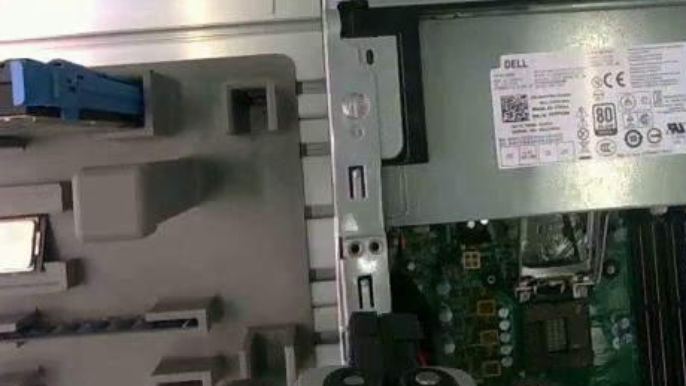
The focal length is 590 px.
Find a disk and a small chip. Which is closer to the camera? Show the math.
Disk: at (3, 94), depth ≈ 22.0 cm
Small chip: at (12, 246), depth ≈ 35.3 cm
Compare the depths: 22.0 < 35.3
Closer to the camera: disk
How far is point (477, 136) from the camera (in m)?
0.220
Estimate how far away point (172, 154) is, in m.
0.367
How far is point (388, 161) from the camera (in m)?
0.211
